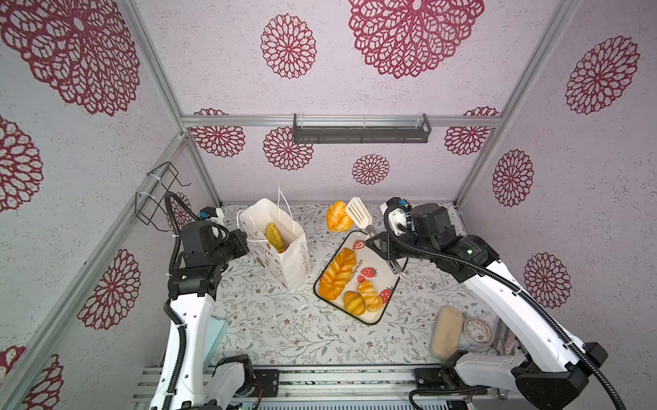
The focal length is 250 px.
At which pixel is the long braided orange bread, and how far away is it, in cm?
(335, 277), 95.5 cm
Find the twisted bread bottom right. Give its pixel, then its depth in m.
(373, 301), 0.882 m
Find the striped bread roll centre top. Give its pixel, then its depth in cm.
(274, 238), 95.5 cm
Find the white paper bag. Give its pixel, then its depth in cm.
(270, 231), 96.3 cm
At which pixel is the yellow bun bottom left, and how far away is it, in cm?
(354, 303), 87.2 cm
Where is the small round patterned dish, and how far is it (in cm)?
(480, 338), 84.6 cm
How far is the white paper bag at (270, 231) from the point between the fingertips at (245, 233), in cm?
21.9
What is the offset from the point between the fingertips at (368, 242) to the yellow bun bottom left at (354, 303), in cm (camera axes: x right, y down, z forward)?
-2.0, 22.1, 18.3
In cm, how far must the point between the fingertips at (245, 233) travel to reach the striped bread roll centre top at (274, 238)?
21.6
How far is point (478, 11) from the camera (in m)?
0.719
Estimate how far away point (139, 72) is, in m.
0.761
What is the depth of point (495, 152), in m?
1.023
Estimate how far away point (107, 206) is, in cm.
65.7
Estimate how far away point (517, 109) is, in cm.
89.8
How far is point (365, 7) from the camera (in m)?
0.711
